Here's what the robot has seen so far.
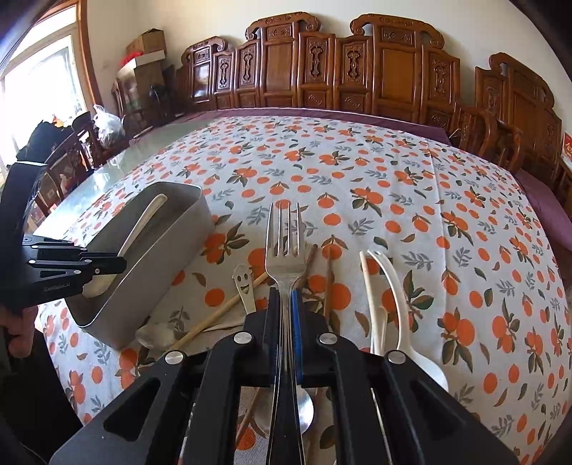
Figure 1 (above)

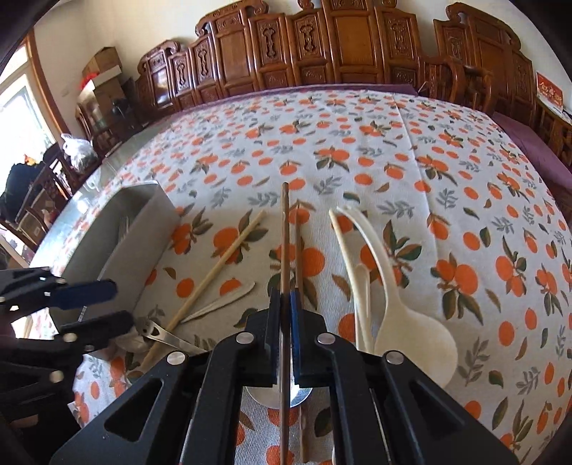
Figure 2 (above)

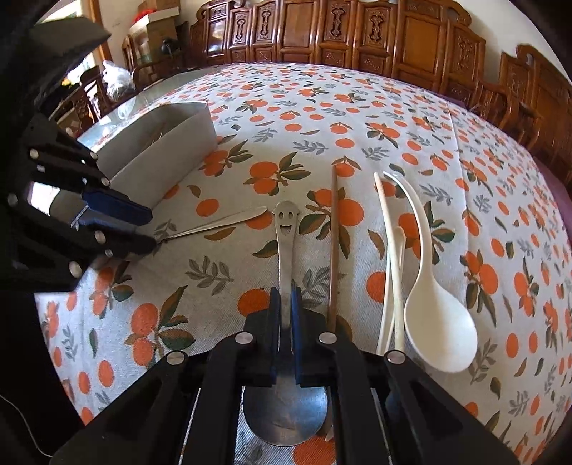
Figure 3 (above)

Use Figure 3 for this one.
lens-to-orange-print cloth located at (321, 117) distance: 26.2cm
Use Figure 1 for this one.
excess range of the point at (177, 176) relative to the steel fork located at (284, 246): 24.2cm
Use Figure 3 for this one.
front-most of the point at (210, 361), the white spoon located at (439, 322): the point at (210, 361)
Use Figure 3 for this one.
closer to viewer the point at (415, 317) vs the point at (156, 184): the point at (415, 317)
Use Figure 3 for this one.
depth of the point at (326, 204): 17.1cm
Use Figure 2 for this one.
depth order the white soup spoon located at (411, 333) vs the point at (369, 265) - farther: the point at (369, 265)
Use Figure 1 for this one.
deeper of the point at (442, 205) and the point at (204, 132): the point at (204, 132)
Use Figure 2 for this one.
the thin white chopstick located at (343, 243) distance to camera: 17.6cm
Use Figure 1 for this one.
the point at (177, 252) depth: 21.4cm
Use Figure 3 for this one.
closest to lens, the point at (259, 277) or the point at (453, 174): the point at (259, 277)
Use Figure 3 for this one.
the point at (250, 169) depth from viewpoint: 20.1cm
